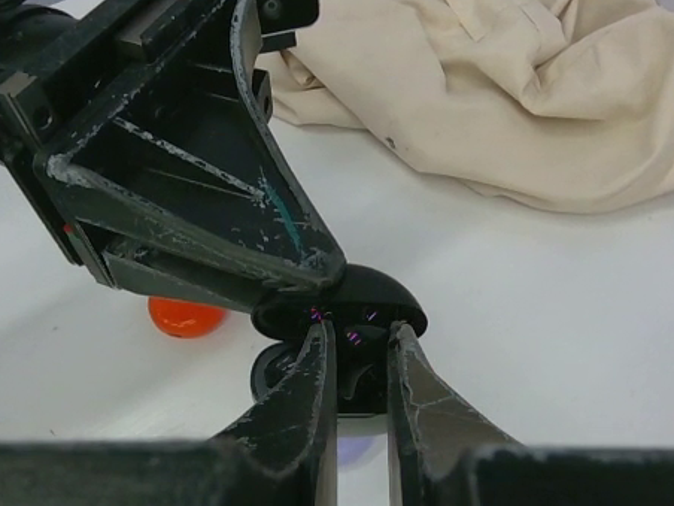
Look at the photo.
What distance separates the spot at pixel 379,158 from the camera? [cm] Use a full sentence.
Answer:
The range from the camera to the spot at pixel 379,158 is 44.4 centimeters.
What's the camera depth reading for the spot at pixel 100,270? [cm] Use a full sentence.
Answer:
In this image, the depth of the spot at pixel 100,270 is roughly 19.3 centimeters.
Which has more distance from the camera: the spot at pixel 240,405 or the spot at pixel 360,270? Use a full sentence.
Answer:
Of the spot at pixel 360,270 and the spot at pixel 240,405, the more remote from the camera is the spot at pixel 240,405.
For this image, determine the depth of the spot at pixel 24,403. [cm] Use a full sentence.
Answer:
The estimated depth of the spot at pixel 24,403 from the camera is 34.8 centimeters.
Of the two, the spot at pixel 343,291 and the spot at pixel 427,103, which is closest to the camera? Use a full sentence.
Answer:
Comparing the spot at pixel 343,291 and the spot at pixel 427,103, the smaller distance from the camera belongs to the spot at pixel 343,291.
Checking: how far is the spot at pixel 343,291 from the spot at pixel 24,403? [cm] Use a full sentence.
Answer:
The estimated distance from the spot at pixel 24,403 to the spot at pixel 343,291 is 28.0 centimeters.
